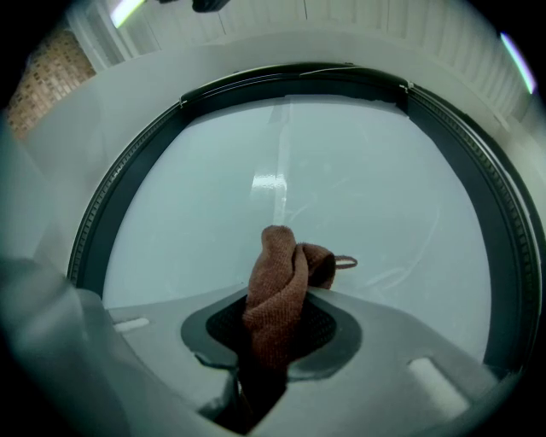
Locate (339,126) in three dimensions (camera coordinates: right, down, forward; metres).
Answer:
(0.137, -0.190, 0.221)

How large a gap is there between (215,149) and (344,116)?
311mm

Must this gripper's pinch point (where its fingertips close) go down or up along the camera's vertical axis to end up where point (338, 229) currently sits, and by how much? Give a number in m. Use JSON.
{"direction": "up", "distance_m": 0.041}

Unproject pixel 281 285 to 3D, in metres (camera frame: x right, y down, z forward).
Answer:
(0.005, 0.041, 0.073)

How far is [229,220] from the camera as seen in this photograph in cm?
15.6

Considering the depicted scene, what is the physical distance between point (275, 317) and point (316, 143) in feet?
0.79

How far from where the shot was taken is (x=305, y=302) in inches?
2.96

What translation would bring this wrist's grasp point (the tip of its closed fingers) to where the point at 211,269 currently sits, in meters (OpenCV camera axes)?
(-0.062, 0.004, 0.024)

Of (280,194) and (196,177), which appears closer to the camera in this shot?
(280,194)

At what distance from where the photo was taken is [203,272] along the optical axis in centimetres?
13.0

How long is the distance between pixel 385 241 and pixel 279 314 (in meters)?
0.13

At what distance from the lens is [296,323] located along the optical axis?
6.8cm

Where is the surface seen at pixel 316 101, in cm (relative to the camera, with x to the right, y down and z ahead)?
(13.3, -35.6, 30.4)

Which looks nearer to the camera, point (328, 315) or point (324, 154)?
point (328, 315)

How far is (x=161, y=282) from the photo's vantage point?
13.0 cm

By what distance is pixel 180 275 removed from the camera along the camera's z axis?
132mm

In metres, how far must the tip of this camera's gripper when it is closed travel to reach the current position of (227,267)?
0.05

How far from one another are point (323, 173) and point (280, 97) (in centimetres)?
40.7

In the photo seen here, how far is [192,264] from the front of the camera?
136 millimetres

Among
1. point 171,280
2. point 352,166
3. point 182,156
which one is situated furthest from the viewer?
point 182,156

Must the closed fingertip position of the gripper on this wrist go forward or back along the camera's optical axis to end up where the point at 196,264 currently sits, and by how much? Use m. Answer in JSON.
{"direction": "forward", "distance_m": 0.029}

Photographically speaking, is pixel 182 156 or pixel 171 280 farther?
pixel 182 156

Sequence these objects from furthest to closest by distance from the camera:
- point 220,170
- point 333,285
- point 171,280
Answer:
point 220,170 > point 171,280 > point 333,285

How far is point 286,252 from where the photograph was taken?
3.37 inches

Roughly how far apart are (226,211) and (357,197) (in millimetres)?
167

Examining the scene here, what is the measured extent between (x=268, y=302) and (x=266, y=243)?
0.130 feet

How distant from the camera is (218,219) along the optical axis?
0.16 m
